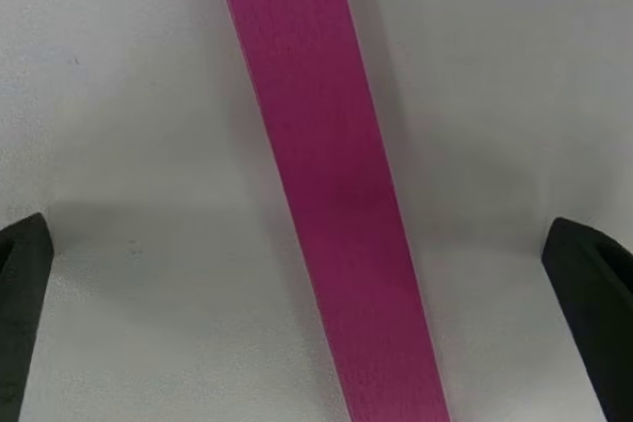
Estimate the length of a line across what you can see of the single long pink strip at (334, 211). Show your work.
Real size ≈ 1.8 cm
Edge pixels: (293, 222), (395, 195)
Size in the image = √((395 − 293)² + (222 − 195)²) = 106 px
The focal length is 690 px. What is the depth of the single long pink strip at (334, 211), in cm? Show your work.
Depth = focal length × real size / size in the image = 690 × 1.8 / 106 = 11.7 cm
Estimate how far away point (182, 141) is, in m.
0.120
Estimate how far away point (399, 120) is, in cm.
11.9
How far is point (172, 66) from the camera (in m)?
0.116
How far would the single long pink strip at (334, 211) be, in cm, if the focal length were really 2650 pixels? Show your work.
Depth = focal length × real size / size in the image = 2650 × 1.8 / 106 = 45.0 cm
